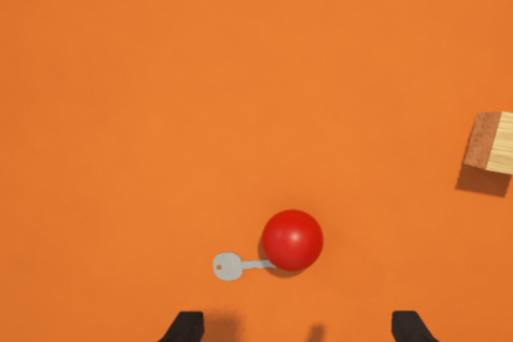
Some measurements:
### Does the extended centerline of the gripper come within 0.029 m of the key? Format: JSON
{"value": false}

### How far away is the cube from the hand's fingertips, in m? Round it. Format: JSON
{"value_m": 0.18}

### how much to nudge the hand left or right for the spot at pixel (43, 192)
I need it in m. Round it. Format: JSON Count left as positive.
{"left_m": 0.19}

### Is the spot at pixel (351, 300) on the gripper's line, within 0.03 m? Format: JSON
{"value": false}

